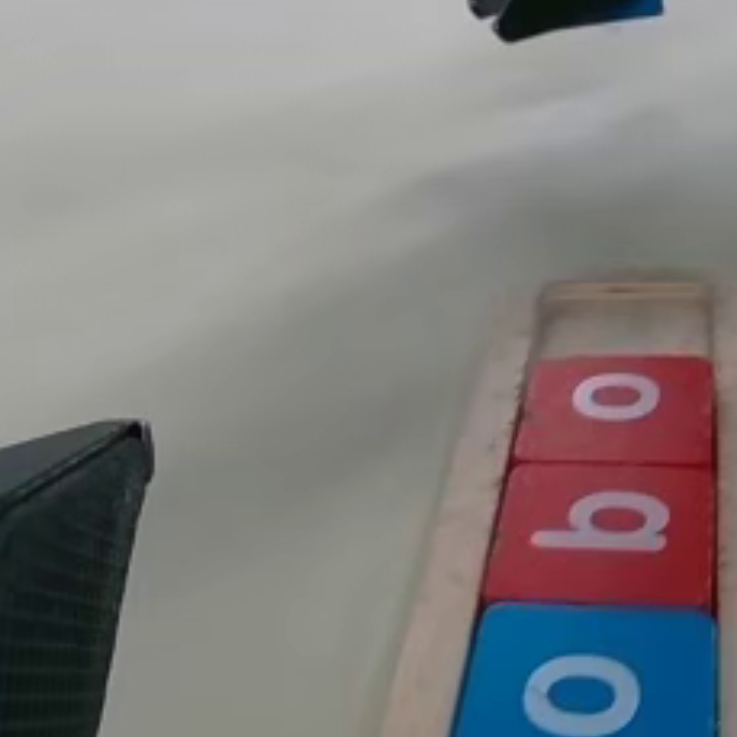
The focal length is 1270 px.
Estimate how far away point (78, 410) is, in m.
0.232
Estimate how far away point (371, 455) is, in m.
0.210
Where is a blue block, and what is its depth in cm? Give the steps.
Location: (587, 699)
Edge pixels: (465, 692), (716, 708)
Size in the image = sqrt((716 - 465)^2 + (708 - 692)^2) = 252 px
Real size ≈ 2.9 cm
Distance = focal length * real size / size in the image = 1270 * 2.9 / 252 = 14.6 cm
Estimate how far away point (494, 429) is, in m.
0.202
